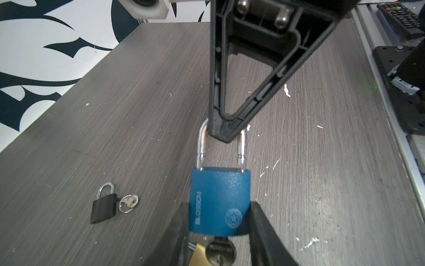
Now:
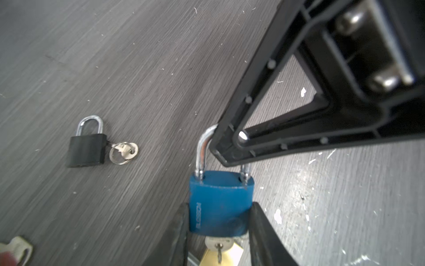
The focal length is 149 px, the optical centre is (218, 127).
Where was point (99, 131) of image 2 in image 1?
[112, 192]
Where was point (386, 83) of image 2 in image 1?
moved
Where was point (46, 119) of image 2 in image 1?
[76, 194]
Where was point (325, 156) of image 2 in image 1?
[271, 168]
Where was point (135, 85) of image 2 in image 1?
[134, 154]
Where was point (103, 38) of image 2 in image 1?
[112, 129]
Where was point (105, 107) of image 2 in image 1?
[115, 175]
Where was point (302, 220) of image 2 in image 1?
hidden
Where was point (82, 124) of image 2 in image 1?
[100, 190]
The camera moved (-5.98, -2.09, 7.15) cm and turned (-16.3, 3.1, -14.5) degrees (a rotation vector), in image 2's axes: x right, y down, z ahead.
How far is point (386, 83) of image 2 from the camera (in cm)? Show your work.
Same point in image 1: it moved, so can't triangulate
Depth ≈ 4.5 cm
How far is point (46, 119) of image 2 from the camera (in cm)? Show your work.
Same point in image 1: (76, 194)
Lens distortion: small
Without the rotation = (76, 194) rotated by (16.3, -3.1, 14.5) degrees = (60, 113)
Shift in x = 60 − 46 = 14 px
Pixels from centre = 60 − 218 = -158 px
Depth = (focal length × move right − pixels from centre × move ahead) / shift = (149 × (-5.98) − (-158) × 7.15) / 14 = (-891.02 − (-1129.7)) / 14 = 238.68 / 14 = 17.0 cm
